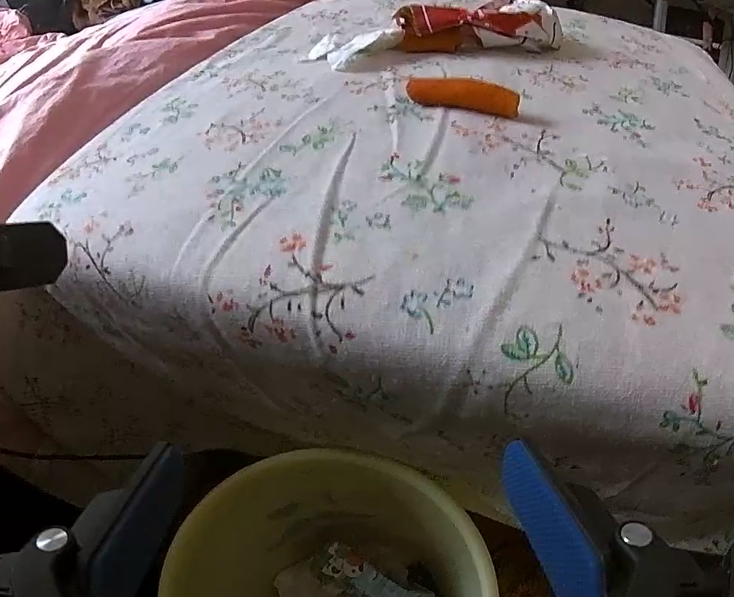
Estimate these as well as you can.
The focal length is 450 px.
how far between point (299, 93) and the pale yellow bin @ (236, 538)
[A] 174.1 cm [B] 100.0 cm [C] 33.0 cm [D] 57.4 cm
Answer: [C] 33.0 cm
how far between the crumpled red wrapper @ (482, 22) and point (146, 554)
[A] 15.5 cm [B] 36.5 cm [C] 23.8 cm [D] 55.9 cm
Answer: [B] 36.5 cm
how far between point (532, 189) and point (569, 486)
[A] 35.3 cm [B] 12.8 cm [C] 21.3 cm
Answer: [B] 12.8 cm
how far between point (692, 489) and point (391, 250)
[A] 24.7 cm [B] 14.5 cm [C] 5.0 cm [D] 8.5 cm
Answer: [B] 14.5 cm
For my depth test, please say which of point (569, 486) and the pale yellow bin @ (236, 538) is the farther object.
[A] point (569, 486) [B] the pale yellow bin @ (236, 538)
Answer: [B] the pale yellow bin @ (236, 538)
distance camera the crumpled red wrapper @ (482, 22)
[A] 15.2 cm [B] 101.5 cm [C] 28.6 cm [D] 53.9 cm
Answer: [C] 28.6 cm
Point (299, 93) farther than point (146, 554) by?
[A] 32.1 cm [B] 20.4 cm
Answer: [B] 20.4 cm
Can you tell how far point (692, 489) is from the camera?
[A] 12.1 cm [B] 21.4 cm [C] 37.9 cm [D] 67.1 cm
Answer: [A] 12.1 cm
